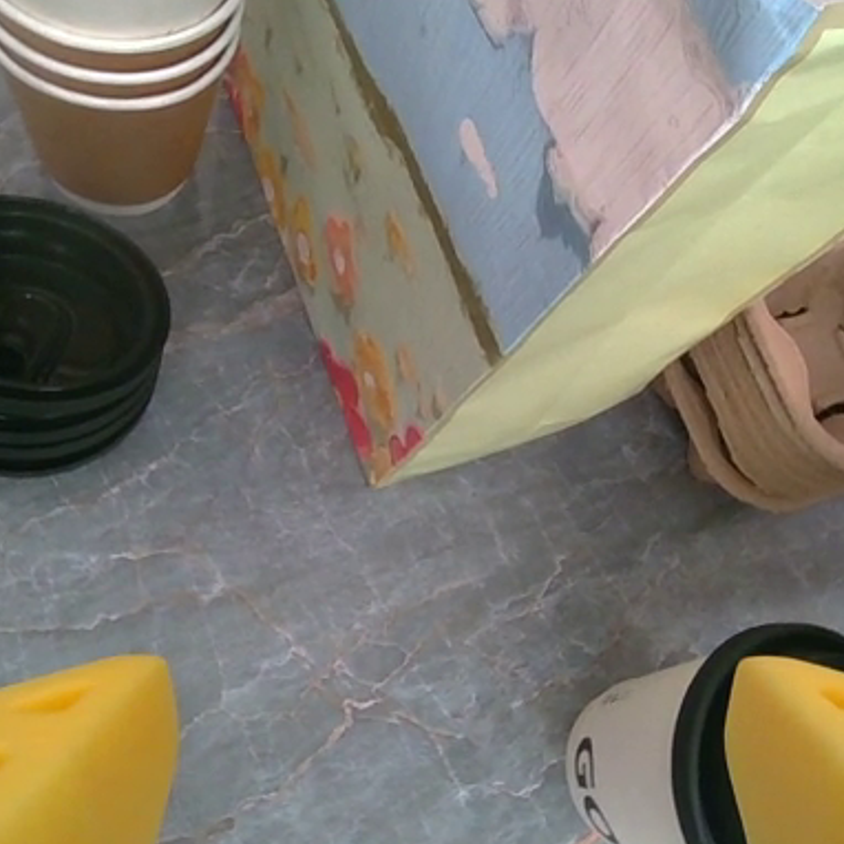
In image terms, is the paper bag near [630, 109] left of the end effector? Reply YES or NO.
NO
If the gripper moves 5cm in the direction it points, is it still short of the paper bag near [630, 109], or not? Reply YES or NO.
YES
